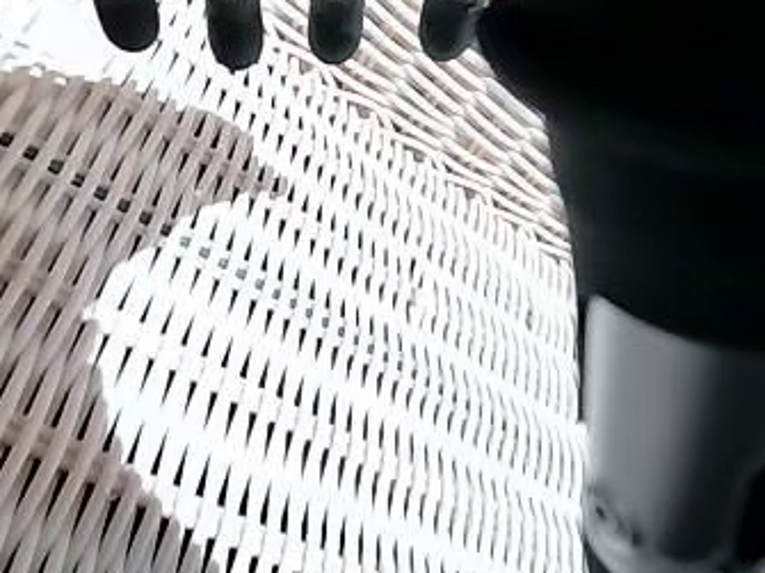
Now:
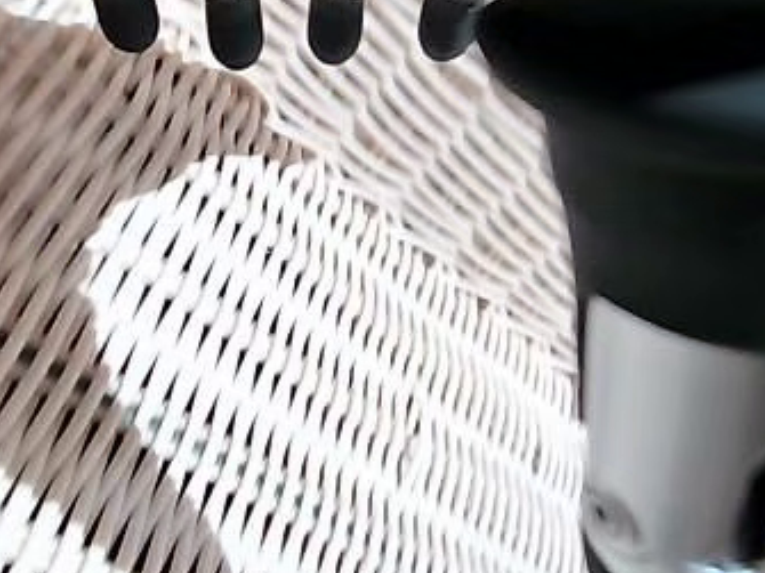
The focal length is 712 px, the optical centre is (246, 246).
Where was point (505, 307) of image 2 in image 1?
[509, 213]
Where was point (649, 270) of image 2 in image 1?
on the gripper
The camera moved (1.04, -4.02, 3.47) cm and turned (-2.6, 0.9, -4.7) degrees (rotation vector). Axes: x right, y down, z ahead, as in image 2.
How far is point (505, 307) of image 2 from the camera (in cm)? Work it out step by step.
Match in image 1: (509, 213)
Lens distortion: small
Without the rotation = (509, 213) rotated by (2.6, -0.9, 4.7) degrees = (500, 202)
Disparity in y = 202 - 307 = -105 px
Pixels from centre = 202 - 246 = -44 px
Depth = (focal length * move down - pixels from centre * move ahead) / disparity = (712 * (-4.02) - (-44) * 3.47) / (-105) = (-2862.24 - (-152.68)) / (-105) = -2709.56 / (-105) = 25.8 cm
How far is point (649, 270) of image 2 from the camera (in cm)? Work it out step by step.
Match in image 1: it moves with the camera, so can't triangulate
Depth ~ 6.0 cm
